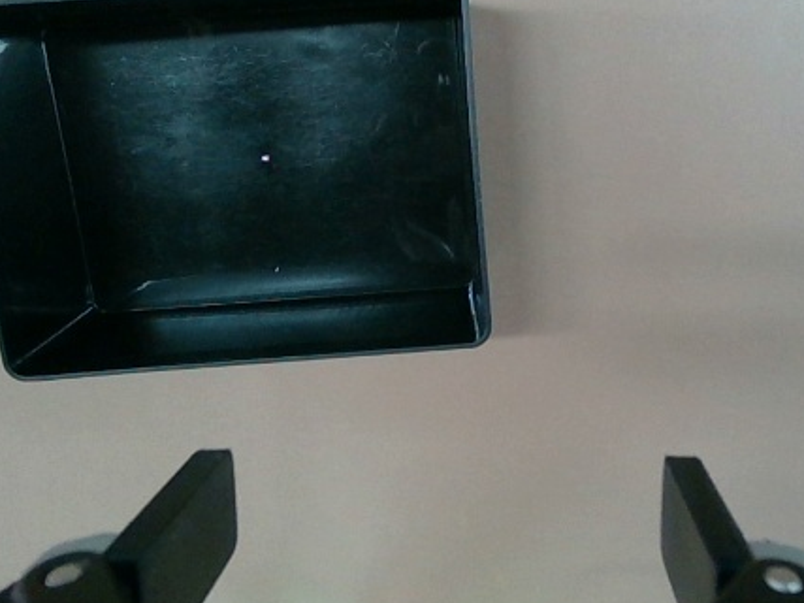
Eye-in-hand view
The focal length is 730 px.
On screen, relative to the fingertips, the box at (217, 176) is higher.
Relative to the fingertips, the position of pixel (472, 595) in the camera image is lower.
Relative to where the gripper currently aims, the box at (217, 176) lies 20.3 centimetres left and 3.9 centimetres up.
